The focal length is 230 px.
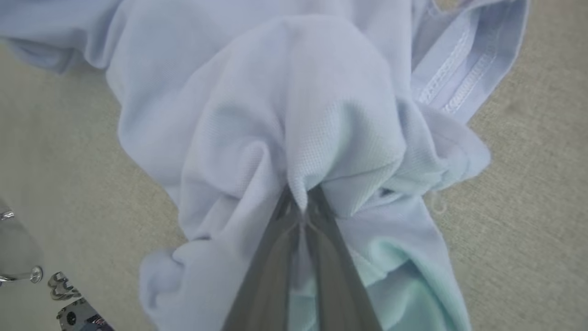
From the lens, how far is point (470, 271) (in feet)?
0.363

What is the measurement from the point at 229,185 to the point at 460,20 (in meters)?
0.137

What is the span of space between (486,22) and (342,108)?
0.353ft

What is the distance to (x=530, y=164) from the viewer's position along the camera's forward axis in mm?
113

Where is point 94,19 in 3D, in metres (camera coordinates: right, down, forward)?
(-0.140, -0.101, 0.150)

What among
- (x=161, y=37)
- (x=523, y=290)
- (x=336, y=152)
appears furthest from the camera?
(x=161, y=37)

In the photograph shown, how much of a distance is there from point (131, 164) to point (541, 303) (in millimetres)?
253

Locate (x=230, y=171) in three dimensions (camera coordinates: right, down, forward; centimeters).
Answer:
(-2.8, 0.3, 9.7)

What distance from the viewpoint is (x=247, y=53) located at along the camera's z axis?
9.5 centimetres

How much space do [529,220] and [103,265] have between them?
0.868ft

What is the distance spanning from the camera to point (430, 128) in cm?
10.6

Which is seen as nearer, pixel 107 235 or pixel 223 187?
pixel 223 187

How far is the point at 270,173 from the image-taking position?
0.095m

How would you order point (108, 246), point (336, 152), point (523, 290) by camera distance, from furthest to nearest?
point (108, 246) > point (523, 290) > point (336, 152)

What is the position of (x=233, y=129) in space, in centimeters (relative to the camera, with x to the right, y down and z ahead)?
(-2.7, -1.5, 9.8)

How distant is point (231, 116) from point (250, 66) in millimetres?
22

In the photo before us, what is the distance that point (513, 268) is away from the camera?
0.107m

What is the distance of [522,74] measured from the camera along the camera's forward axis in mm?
121

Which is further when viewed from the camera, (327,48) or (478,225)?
(478,225)

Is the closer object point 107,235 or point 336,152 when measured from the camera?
point 336,152

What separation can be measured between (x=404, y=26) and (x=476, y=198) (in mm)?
93

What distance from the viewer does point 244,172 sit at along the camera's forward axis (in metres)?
0.096

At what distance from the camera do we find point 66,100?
0.183 metres
